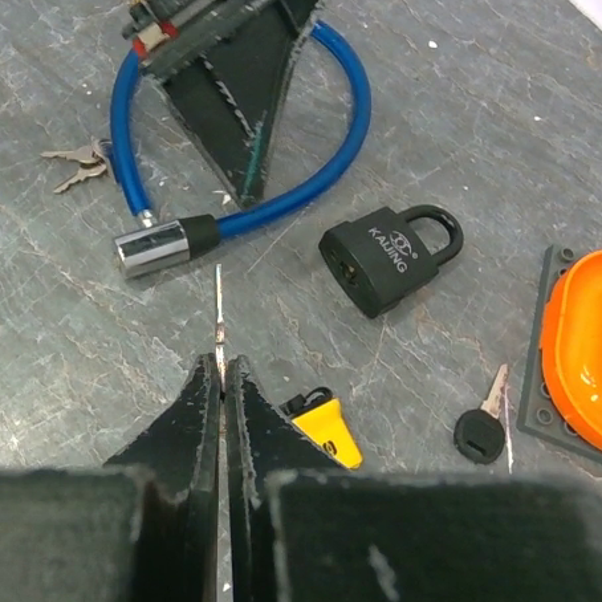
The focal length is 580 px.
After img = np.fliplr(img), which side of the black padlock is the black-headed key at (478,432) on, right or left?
Left.
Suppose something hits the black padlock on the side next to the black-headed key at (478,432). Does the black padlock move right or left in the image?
Left.
